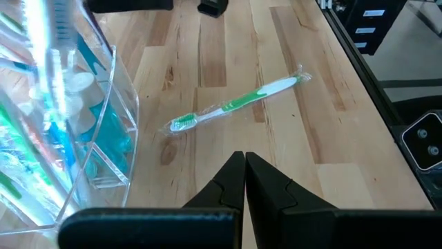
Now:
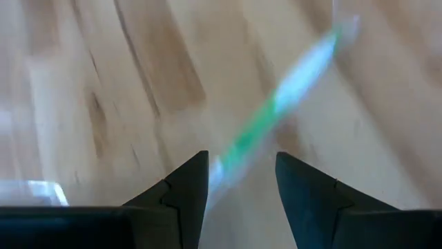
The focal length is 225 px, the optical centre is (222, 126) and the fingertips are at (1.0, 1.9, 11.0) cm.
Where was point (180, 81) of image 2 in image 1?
[217, 76]
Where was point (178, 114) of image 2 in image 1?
[209, 87]
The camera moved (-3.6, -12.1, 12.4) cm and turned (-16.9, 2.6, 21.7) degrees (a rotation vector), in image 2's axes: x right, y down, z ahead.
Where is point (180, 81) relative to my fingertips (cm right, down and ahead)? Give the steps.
Same point in image 1: (217, 76)
Lens distortion: small
Without the rotation = (217, 76) rotated by (16.9, -2.6, -21.7) degrees = (172, 9)
Disparity in y = 9 - 81 = -72 px
Pixels from centre = 9 - 126 = -117 px
Depth = (focal length · move down - pixels from centre · move ahead) / disparity = (225 · (-12.1) - (-117) · 12.4) / (-72) = (-2722.5 - (-1450.8)) / (-72) = -1271.7 / (-72) = 17.7 cm
Right of the camera = (x - centre x) · depth / focal length = (180 - 222) · 17.7 / 225 = -3.3 cm
Down from the camera = (y - centre y) · depth / focal length = (81 - 126) · 17.7 / 225 = -3.5 cm
From the fingertips = (right, down, depth) - fingertips = (-3.3, -3.5, 17.7) - (1.0, 1.9, 11.0) = (-4.3, -5.4, 6.7) cm
Is that point where the fingertips would close? no
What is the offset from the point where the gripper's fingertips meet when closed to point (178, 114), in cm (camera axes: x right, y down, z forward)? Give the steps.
Same point in image 1: (209, 87)
Lens distortion: small
Without the rotation = (209, 87) rotated by (16.9, -2.6, -21.7) degrees = (169, 25)
Disparity in y = 25 - 114 = -89 px
Pixels from centre = 25 - 126 = -101 px
Depth = (focal length · move down - pixels from centre · move ahead) / disparity = (225 · (-12.1) - (-101) · 12.4) / (-89) = (-2722.5 - (-1252.4)) / (-89) = -1470.1 / (-89) = 16.5 cm
Right of the camera = (x - centre x) · depth / focal length = (178 - 222) · 16.5 / 225 = -3.2 cm
Down from the camera = (y - centre y) · depth / focal length = (114 - 126) · 16.5 / 225 = -0.9 cm
From the fingertips = (right, down, depth) - fingertips = (-3.2, -0.9, 16.5) - (1.0, 1.9, 11.0) = (-4.2, -2.8, 5.5) cm
Is that point where the fingertips would close? no
